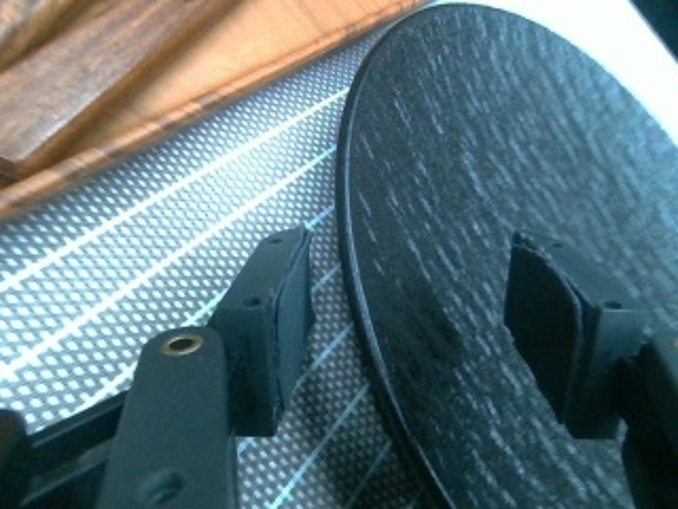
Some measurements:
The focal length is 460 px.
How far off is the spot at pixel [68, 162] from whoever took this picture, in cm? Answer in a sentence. From where the picture was taken, the spot at pixel [68, 162] is about 8.3 cm away.
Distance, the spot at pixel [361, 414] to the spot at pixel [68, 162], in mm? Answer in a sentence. The straight-line distance between the spot at pixel [361, 414] and the spot at pixel [68, 162] is 78 mm.
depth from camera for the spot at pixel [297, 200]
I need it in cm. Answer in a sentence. Along the camera's viewing axis, the spot at pixel [297, 200] is 12.1 cm out.
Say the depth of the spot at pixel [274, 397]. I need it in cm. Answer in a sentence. The spot at pixel [274, 397] appears at a camera distance of 7.1 cm.
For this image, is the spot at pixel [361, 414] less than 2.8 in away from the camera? no
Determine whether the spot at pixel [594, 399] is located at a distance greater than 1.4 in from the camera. yes
